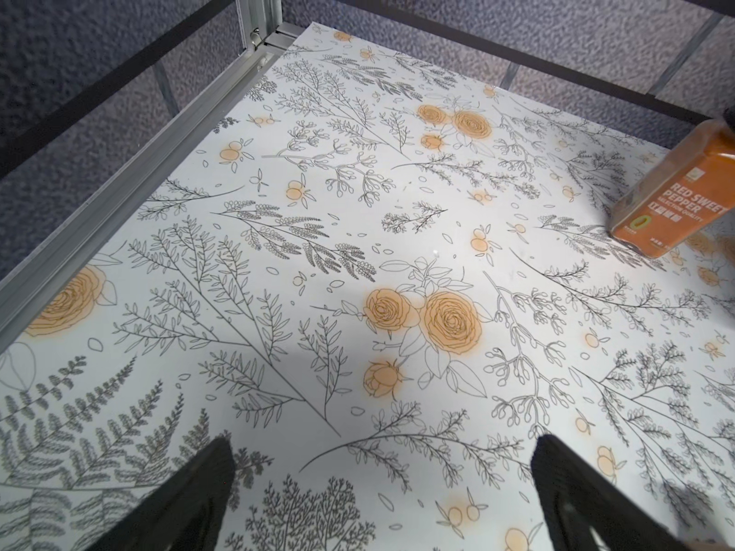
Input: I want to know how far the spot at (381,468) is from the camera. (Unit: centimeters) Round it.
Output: 15 centimeters
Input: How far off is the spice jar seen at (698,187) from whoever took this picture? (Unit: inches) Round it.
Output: 8 inches
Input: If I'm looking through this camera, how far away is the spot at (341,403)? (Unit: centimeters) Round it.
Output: 16 centimeters
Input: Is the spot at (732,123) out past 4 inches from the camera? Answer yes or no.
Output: Yes
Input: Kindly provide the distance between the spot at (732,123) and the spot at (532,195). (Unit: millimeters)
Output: 116 millimeters
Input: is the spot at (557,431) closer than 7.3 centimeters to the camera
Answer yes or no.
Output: No
